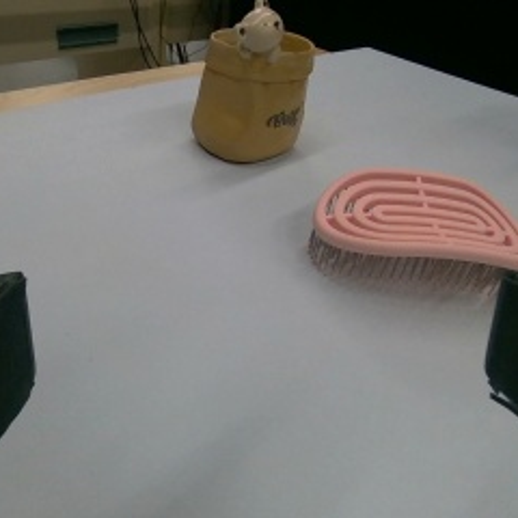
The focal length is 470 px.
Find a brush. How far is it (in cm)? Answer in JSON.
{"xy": [413, 229], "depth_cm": 23.4}
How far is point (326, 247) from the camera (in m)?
0.250
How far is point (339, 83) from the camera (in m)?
0.524
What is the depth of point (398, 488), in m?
0.162
